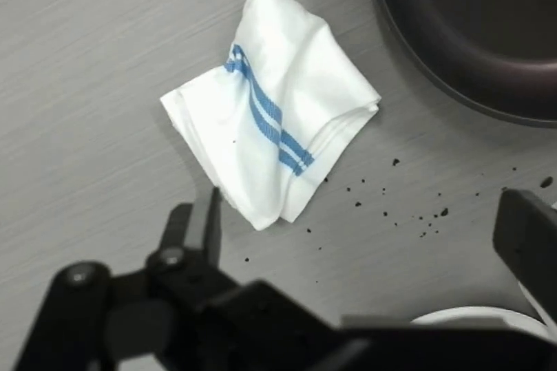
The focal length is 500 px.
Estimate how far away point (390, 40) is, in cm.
41.1
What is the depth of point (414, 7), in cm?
39.7
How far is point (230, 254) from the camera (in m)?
0.490
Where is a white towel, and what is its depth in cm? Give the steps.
Position in the image: (268, 115)
Opposite edges: (210, 180), (331, 32)
Span in pixels = sqrt((331 - 210)^2 + (180 - 32)^2) = 191 px
Actual span: about 15.7 cm
Distance = focal length * actual span / span in pixels = 500 * 15.7 / 191 = 41.1 cm
